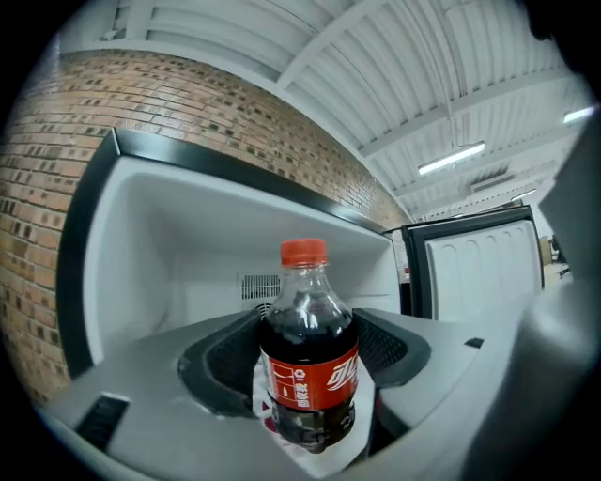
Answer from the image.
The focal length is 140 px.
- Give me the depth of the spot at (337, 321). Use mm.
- 90 mm.
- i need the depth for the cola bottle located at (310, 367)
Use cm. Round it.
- 7 cm.
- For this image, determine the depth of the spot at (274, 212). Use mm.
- 118 mm.
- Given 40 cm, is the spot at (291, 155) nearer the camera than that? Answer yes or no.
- No.
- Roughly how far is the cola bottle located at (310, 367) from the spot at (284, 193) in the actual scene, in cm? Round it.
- 13 cm.
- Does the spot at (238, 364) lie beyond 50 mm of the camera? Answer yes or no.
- Yes.
